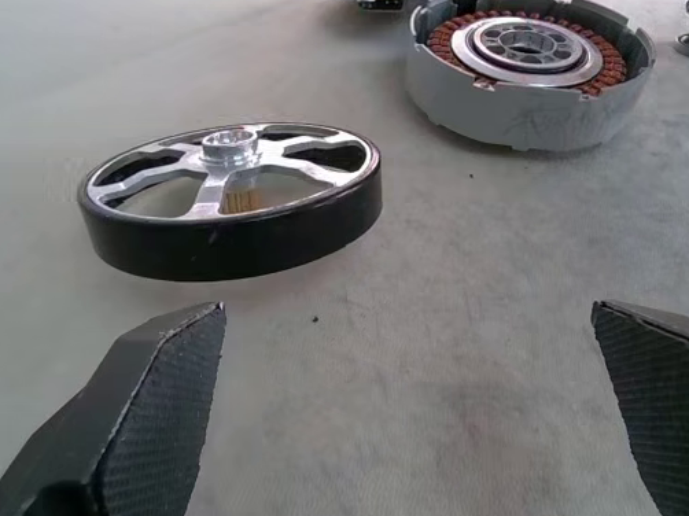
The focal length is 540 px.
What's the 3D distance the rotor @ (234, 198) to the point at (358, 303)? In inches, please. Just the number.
2

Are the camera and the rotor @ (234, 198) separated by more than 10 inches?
No.

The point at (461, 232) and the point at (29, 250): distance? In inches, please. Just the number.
5

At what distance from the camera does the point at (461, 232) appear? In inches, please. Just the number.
7

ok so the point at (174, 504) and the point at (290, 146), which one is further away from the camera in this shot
point at (290, 146)

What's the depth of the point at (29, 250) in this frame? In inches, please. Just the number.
7

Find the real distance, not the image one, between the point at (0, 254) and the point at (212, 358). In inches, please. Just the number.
4

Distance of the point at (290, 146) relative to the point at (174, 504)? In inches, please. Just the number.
5

